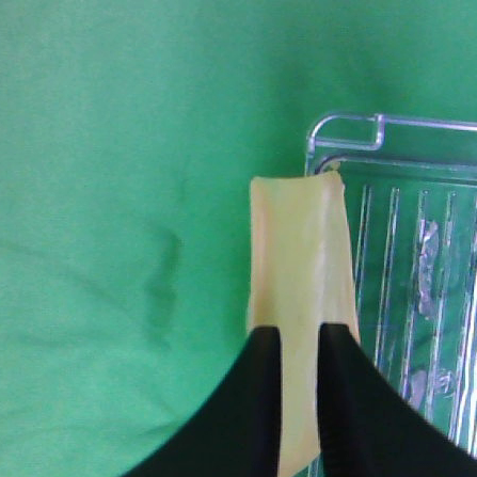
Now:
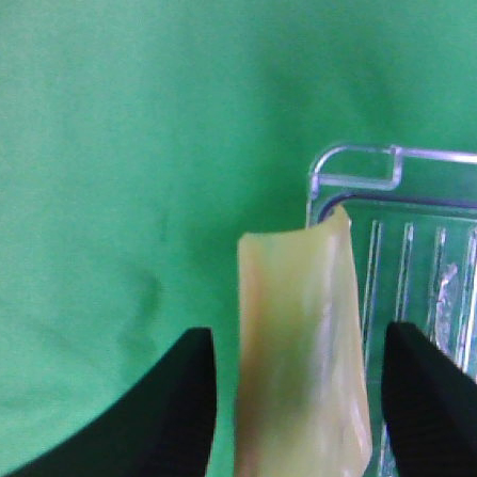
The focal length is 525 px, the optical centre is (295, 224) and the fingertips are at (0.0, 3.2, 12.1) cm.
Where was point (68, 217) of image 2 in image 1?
[101, 182]
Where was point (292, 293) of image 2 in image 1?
[294, 227]
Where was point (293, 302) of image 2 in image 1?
[295, 234]
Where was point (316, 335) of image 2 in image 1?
[313, 265]
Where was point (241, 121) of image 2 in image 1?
[250, 100]
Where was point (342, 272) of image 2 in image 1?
[334, 218]
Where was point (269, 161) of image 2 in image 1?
[273, 130]
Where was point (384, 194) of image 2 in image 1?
[370, 153]
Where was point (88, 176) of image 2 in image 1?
[117, 147]
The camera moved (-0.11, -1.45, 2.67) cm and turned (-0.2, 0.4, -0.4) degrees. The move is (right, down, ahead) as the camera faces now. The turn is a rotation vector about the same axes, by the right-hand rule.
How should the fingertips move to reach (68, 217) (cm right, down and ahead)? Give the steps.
Match in image 1: (101, 182)
Lens distortion: small
Corrected for the turn = (101, 182) rotated by (0.2, -0.4, 0.4) degrees = (97, 179)
Disparity in y = 179 - 217 = -38 px
Pixels from centre = 179 - 224 = -45 px
Depth = (focal length * move down - pixels from centre * move ahead) / disparity = (525 * (-1.45) - (-45) * 2.67) / (-38) = (-761.25 - (-120.15)) / (-38) = -641.1 / (-38) = 16.9 cm
Right of the camera = (x - centre x) * depth / focal length = (68 - 295) * 16.9 / 525 = -7.3 cm
Down from the camera = (y - centre y) * depth / focal length = (217 - 224) * 16.9 / 525 = -0.2 cm
From the fingertips = (right, down, depth) - fingertips = (-7.3, -0.2, 16.9) - (0.0, 3.2, 12.1) = (-7.3, -3.4, 4.8) cm
Would closing now pinch that exact spot? no
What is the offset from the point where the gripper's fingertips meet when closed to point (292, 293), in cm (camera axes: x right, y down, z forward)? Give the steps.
Match in image 1: (294, 227)
Lens distortion: small
Corrected for the turn = (294, 227) rotated by (0.2, -0.4, 0.4) degrees = (290, 225)
Disparity in y = 225 - 293 = -68 px
Pixels from centre = 225 - 224 = 1 px
Depth = (focal length * move down - pixels from centre * move ahead) / disparity = (525 * (-1.45) - 1 * 2.67) / (-68) = (-761.25 - 2.67) / (-68) = -763.92 / (-68) = 11.2 cm
Right of the camera = (x - centre x) * depth / focal length = (292 - 295) * 11.2 / 525 = -0.1 cm
Down from the camera = (y - centre y) * depth / focal length = (293 - 224) * 11.2 / 525 = 1.5 cm
From the fingertips = (right, down, depth) - fingertips = (-0.1, 1.5, 11.2) - (0.0, 3.2, 12.1) = (-0.1, -1.7, -0.9) cm
Would closing now pinch that exact spot? no
